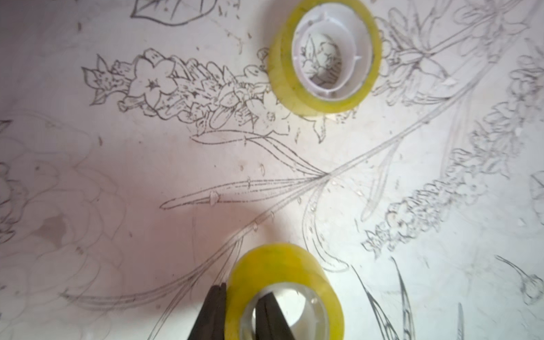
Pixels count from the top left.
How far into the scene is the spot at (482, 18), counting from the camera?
5.4in
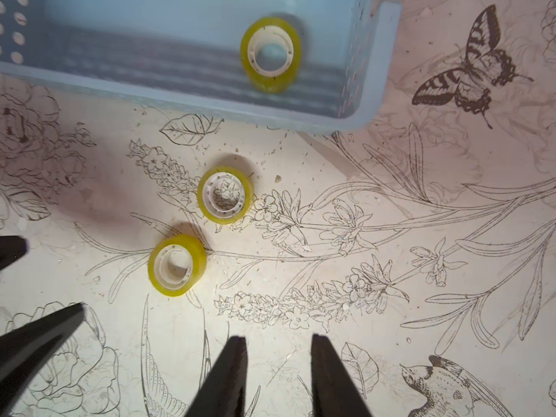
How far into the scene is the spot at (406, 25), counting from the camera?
8.5in
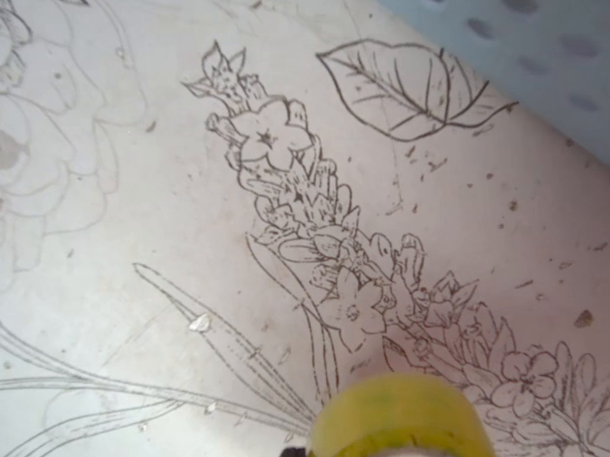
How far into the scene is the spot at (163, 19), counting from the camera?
4.4in
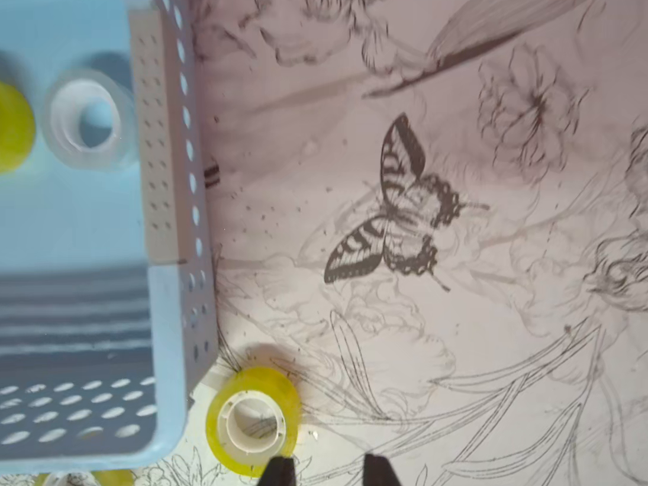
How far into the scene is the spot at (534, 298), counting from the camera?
8.3in
